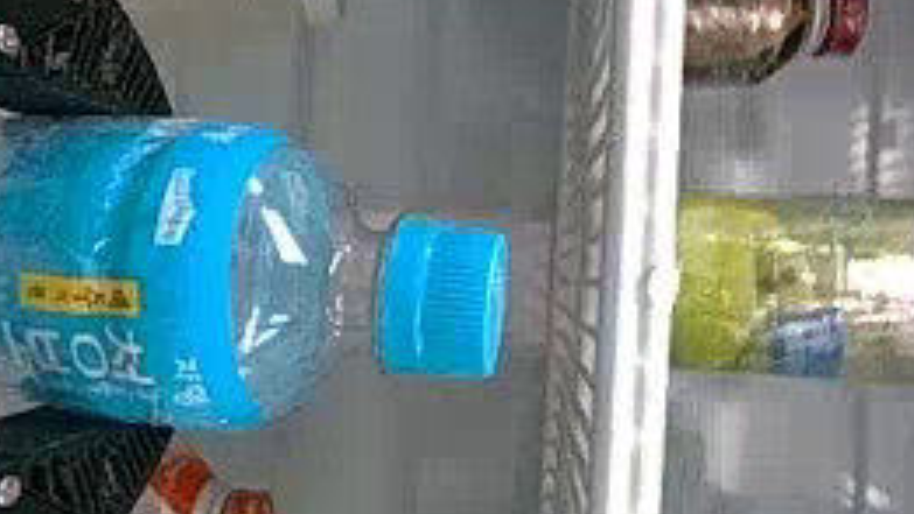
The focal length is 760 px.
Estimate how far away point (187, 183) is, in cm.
14.2
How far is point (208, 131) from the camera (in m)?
0.152
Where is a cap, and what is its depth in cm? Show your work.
Pixel: (446, 257)
Endpoints: (442, 222), (442, 375)
Size in pixels = 375 − 222 = 153 px
Real size ≈ 3.2 cm
Distance from the camera = focal length × real size ÷ size in pixels = 760 × 3.2 ÷ 153 = 15.9 cm
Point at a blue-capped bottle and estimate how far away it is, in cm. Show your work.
Pixel: (127, 267)
Endpoints: (145, 420), (152, 119)
Size in pixels = √((152 − 145)² + (420 − 119)²) = 301 px
Real size ≈ 6.1 cm
Distance from the camera = focal length × real size ÷ size in pixels = 760 × 6.1 ÷ 301 = 15.4 cm
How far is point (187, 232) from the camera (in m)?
0.139
